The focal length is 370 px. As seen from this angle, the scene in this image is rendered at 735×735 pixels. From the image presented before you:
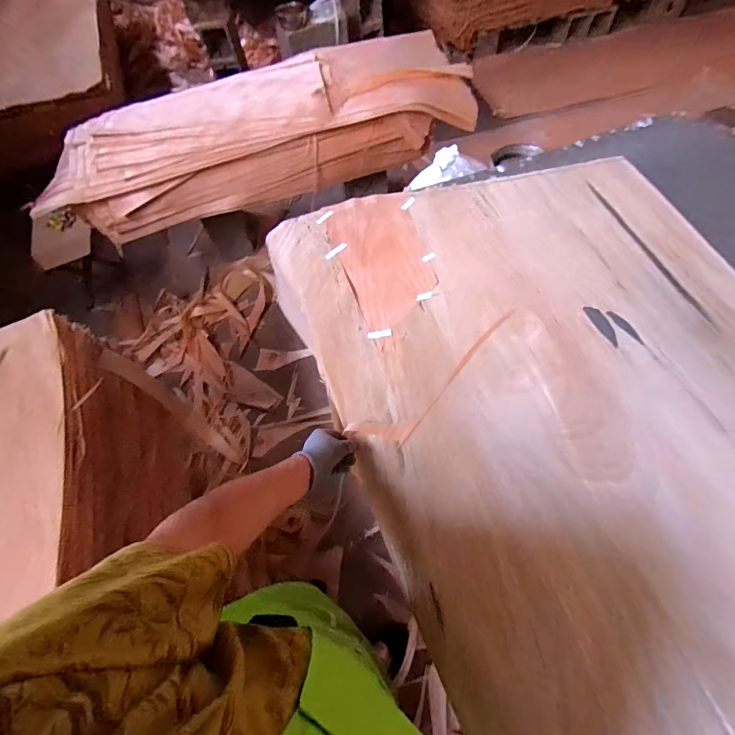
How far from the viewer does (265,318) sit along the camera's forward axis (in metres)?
1.806

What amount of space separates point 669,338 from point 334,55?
171.2 cm

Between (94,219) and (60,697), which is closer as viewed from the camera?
(60,697)

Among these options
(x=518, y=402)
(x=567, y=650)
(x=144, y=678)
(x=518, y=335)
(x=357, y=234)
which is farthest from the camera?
(x=357, y=234)

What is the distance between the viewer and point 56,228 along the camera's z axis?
1594 millimetres

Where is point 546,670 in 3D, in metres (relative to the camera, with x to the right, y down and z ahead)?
(0.234, 0.396, 0.490)

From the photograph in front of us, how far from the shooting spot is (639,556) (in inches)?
20.52

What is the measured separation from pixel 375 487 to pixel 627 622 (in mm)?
380

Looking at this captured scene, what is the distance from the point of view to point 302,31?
83.25 inches

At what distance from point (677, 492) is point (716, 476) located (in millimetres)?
64

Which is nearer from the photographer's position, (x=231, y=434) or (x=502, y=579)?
(x=502, y=579)

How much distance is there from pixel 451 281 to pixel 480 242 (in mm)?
139

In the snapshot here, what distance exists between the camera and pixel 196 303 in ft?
5.816

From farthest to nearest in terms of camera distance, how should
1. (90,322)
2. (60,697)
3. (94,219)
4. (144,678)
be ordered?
(90,322)
(94,219)
(144,678)
(60,697)

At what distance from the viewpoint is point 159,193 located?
1434mm

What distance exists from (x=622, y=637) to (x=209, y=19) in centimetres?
297.1

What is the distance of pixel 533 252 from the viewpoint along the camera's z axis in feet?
2.707

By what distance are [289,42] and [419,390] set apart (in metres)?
2.439

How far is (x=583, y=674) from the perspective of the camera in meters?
0.479

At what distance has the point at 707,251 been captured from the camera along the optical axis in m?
0.816

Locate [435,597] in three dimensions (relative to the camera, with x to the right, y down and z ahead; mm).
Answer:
(100, 337, 547)

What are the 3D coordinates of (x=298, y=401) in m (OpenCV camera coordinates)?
(-0.287, 0.139, 1.548)

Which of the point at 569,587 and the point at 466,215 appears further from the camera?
the point at 466,215
